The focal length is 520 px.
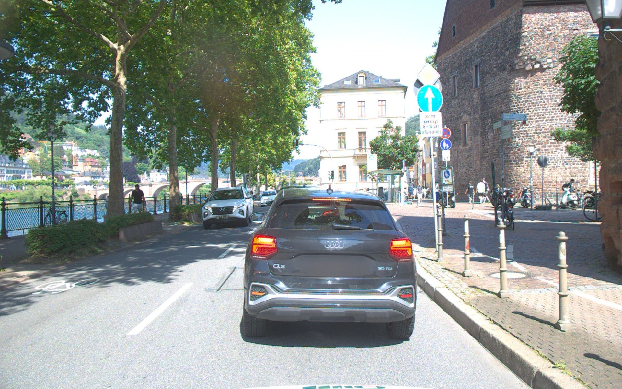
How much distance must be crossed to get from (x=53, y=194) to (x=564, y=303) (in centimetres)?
1868

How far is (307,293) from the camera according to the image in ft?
15.9

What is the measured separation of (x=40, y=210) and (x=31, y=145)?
3310 mm

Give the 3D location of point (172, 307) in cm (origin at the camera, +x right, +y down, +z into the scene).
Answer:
(-186, 144, 678)

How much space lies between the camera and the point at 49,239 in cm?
1208

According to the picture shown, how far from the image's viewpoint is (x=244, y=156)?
70.8 metres

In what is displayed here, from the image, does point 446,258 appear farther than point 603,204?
Yes

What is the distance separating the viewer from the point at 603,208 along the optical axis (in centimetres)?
823

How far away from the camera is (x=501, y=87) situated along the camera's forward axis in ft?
137

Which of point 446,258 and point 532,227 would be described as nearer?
point 446,258

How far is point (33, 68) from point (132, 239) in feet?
23.8

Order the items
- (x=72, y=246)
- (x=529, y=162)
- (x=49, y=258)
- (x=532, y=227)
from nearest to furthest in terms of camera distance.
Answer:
1. (x=49, y=258)
2. (x=72, y=246)
3. (x=532, y=227)
4. (x=529, y=162)

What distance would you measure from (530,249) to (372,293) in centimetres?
700

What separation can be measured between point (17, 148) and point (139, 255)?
11.2 m

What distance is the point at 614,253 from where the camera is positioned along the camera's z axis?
312 inches

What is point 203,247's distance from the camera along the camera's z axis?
1435 centimetres

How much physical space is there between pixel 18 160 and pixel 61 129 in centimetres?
209

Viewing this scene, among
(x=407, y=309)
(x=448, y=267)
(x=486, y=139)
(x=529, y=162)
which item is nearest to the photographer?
(x=407, y=309)

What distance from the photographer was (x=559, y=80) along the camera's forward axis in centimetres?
1984

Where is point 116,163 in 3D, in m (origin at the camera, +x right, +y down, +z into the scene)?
(-7.11, -0.96, 18.67)

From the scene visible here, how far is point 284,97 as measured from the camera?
121 feet

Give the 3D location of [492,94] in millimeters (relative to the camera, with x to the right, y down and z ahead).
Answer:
(14624, -7644, 43428)

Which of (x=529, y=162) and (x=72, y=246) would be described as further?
(x=529, y=162)
